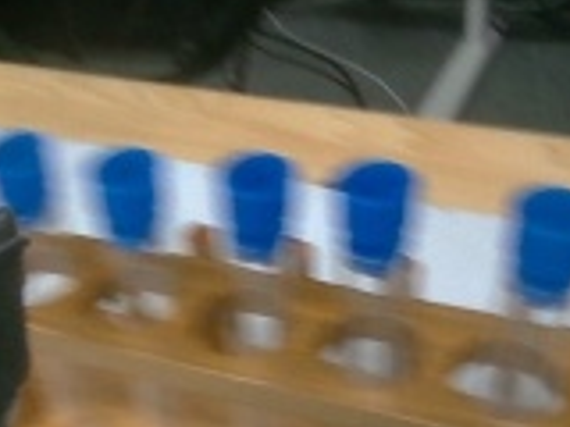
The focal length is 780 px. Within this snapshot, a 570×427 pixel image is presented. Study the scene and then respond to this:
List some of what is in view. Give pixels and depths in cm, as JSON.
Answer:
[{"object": "tubes", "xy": [375, 314], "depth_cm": 17.8}]

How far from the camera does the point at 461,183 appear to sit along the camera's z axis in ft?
1.261

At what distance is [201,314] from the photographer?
0.606 ft

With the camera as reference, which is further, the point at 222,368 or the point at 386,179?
the point at 222,368

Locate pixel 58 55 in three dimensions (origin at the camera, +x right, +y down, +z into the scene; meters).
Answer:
(-0.487, -0.342, 1.661)

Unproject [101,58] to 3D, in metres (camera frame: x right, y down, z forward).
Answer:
(-0.400, -0.338, 1.683)

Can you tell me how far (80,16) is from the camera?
162.5cm

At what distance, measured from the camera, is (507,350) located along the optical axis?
167 millimetres

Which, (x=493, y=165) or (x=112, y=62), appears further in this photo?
(x=112, y=62)

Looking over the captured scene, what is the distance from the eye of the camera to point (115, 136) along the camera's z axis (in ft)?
1.483

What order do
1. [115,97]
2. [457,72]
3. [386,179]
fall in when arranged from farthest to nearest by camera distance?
[457,72], [115,97], [386,179]

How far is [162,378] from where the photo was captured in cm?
17.9

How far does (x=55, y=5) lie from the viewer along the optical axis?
1600 mm

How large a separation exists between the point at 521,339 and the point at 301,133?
28.0cm

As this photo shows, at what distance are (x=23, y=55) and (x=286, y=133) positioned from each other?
1.329 m

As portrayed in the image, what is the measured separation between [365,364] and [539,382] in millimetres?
36

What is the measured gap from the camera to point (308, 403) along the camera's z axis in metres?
0.166

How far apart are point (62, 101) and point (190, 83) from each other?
1297 millimetres
